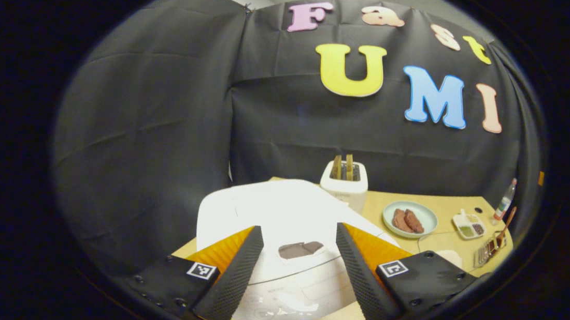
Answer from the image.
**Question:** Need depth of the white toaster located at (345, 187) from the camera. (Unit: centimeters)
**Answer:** about 38.7 centimeters

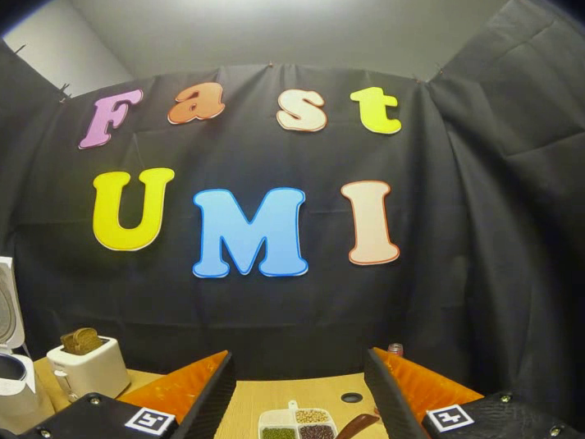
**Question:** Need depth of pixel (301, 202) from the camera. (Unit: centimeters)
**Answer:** about 81.9 centimeters

